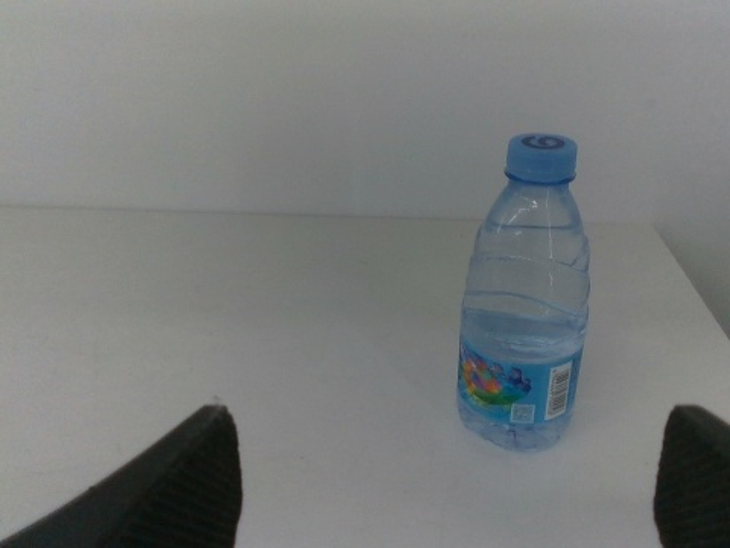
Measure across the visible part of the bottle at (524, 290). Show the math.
True span ~ 6.0 cm
Edge pixels: (466, 282), (587, 300)
Span in the image = sqrt((587 - 466)**2 + (300 - 282)**2) = 122 px
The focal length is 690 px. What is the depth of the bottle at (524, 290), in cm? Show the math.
Distance from the camera = focal length * true span / span in the image = 690 * 6.0 / 122 = 33.9 cm
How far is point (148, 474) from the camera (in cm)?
9.0
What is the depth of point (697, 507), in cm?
10.4
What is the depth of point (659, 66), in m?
0.579
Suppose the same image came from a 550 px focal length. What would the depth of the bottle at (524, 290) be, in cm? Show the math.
Distance from the camera = focal length * true span / span in the image = 550 * 6.0 / 122 = 27.0 cm
